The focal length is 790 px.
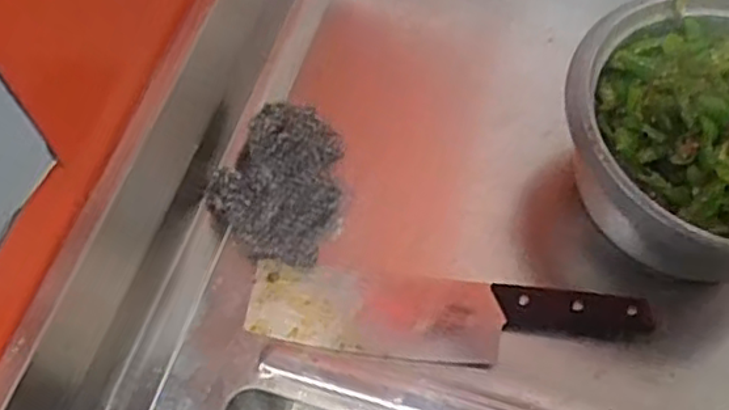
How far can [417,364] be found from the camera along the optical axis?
59.9 cm

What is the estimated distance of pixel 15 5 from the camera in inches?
50.85

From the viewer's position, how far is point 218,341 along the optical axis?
613mm

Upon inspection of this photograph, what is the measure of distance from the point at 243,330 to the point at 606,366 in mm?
279

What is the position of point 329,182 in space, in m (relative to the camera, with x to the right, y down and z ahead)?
(-0.028, -0.018, 0.639)

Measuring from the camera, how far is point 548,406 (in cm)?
58.7

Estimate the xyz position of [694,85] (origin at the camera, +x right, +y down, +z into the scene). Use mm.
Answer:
(245, -89, 583)

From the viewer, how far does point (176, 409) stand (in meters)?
0.588

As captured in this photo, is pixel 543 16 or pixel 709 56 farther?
pixel 543 16

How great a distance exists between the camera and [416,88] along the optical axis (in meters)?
1.161

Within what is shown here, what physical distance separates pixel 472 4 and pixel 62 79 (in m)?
0.731

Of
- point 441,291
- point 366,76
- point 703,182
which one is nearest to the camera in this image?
point 703,182

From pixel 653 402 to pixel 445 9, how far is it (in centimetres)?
62.8

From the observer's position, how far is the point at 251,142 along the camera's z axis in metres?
0.647

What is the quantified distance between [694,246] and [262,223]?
12.75 inches

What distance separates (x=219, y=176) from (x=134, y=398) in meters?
0.185

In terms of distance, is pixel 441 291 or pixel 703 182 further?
pixel 441 291

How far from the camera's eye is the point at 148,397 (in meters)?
0.591

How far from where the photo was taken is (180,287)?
24.75 inches

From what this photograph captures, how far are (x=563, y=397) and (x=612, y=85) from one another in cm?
24.8

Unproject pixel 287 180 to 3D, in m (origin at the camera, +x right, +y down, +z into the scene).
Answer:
(-0.062, -0.020, 0.636)

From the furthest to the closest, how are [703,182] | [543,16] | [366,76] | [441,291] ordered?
[366,76], [543,16], [441,291], [703,182]
